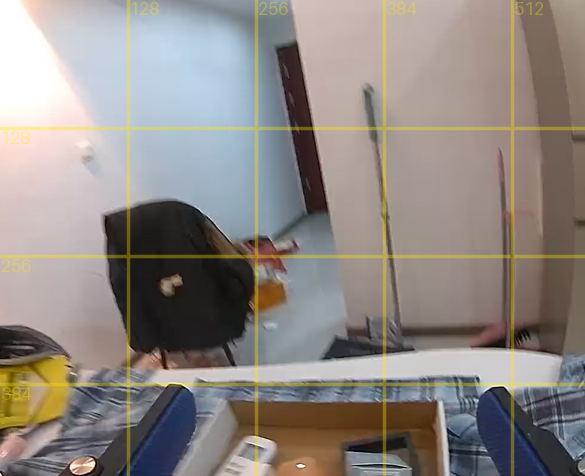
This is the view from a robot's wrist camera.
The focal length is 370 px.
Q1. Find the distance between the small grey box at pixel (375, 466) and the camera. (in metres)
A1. Estimated at 0.23 m.

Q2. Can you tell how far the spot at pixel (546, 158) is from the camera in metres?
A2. Somewhere near 1.13 m.

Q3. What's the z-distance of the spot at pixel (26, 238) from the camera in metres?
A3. It's roughly 1.48 m from the lens.

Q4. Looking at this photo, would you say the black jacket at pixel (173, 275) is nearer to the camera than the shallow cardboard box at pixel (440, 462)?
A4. no

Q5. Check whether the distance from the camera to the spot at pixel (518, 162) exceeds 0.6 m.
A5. yes

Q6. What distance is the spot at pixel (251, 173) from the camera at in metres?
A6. That's 3.59 m.

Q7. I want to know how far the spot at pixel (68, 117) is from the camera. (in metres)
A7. Depth: 1.73 m.

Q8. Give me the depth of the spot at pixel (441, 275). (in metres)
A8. That's 1.54 m.

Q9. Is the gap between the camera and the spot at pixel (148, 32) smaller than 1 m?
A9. no

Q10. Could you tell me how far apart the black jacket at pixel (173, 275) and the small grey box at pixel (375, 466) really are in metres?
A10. 1.37 m

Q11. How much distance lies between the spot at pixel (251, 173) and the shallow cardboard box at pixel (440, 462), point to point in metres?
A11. Best guess: 3.47 m.

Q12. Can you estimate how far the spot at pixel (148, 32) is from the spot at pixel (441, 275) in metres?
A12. approx 2.55 m

